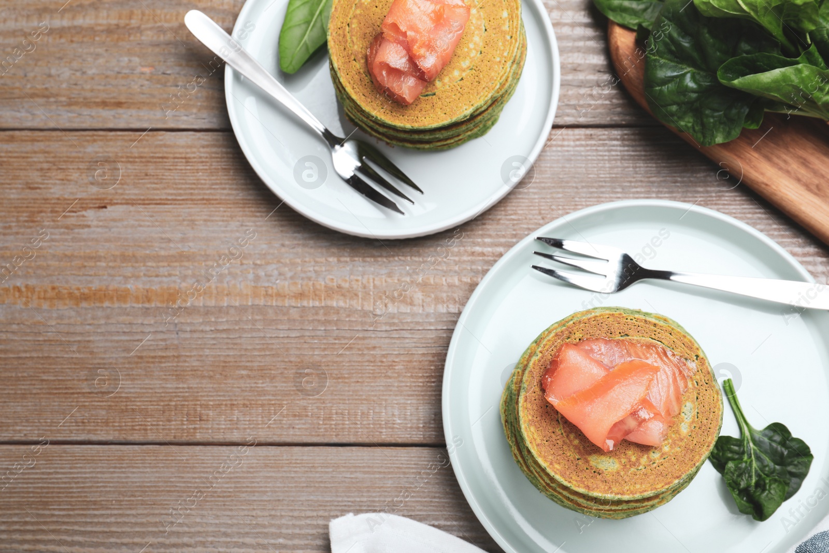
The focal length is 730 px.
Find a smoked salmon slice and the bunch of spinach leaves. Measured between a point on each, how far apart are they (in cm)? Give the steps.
Smoked salmon slice: pixel (608, 362), depth ≈ 32.3 cm
Bunch of spinach leaves: pixel (760, 463), depth ≈ 36.4 cm
Gap across the image ≈ 10.3 cm
Depth gap = 36.4 - 32.3 = 4.1 cm
Distance = sqrt(gap across the image^2 + depth gap^2) = sqrt(10.3^2 + 4.1^2) = 11.1 cm
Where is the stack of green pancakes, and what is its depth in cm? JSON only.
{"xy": [628, 460], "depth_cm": 33.4}
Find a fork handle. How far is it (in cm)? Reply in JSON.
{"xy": [251, 68], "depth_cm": 38.5}
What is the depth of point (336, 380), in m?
0.402
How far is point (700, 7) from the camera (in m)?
0.352
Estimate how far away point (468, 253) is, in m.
0.402
